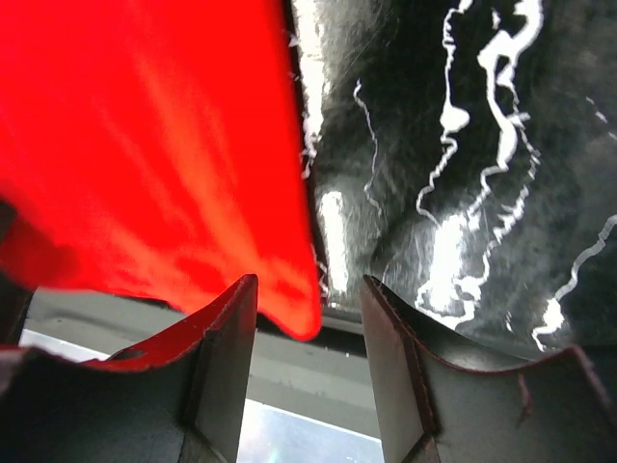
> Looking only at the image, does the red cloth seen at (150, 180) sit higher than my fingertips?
Yes.
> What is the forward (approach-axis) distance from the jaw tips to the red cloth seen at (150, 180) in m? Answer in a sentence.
That'd be 0.037 m.
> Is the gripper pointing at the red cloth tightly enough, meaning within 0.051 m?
No
